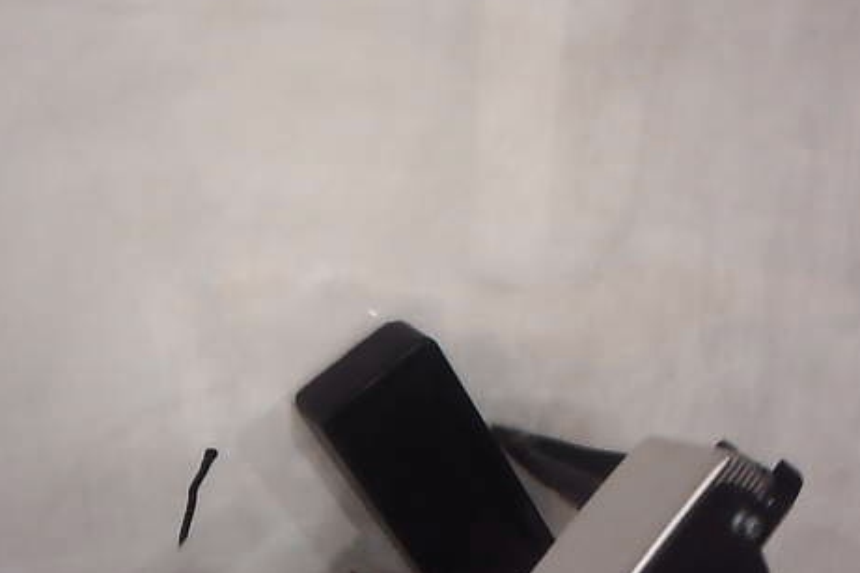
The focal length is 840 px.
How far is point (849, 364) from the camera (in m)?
0.403
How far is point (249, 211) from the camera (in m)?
0.277
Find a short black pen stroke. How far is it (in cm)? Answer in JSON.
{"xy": [193, 493], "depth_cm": 29.3}
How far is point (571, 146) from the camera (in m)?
0.320
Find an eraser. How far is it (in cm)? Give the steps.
Pixel: (426, 480)
Edge pixels: (381, 526), (497, 444)
Size in the image = √((497 - 381)² + (526 - 444)²) = 142 px
Actual size ≈ 5.0 cm
Depth = focal length × actual size / size in the image = 840 × 5.0 / 142 = 29.6 cm
